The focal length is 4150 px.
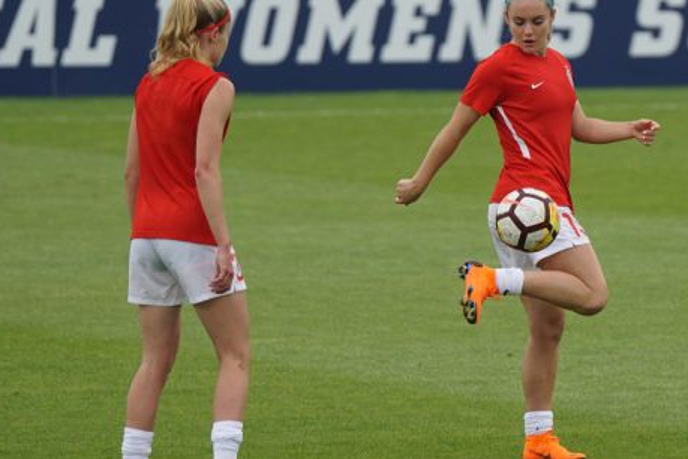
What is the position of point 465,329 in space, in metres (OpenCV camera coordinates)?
(0.74, 0.61, 25.43)

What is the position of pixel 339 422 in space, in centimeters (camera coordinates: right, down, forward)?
(-2, 91, 1970)

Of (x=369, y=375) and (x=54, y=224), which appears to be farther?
(x=54, y=224)

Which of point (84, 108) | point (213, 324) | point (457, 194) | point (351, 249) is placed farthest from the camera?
point (84, 108)

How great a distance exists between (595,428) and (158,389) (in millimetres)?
3818

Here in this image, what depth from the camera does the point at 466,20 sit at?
56.1m

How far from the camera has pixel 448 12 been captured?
5602 centimetres

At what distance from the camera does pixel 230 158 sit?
4417 centimetres

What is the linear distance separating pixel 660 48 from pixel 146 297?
41781 millimetres

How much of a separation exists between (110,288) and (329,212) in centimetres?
826

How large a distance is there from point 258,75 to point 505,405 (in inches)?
1395

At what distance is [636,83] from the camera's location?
188 ft

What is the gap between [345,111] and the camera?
172ft

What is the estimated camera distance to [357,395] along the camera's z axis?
21110 mm

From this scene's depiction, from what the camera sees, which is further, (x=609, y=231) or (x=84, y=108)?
(x=84, y=108)

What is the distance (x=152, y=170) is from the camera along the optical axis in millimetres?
15875

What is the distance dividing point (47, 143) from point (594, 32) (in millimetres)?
12640

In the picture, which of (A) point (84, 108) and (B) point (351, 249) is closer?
(B) point (351, 249)

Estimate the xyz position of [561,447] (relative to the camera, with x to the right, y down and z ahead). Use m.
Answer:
(0.94, 0.95, 17.98)

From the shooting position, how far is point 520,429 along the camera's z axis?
1945cm

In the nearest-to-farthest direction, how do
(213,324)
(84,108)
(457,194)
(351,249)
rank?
(213,324)
(351,249)
(457,194)
(84,108)

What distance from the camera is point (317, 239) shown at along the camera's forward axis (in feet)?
109

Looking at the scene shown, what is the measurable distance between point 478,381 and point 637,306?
500cm
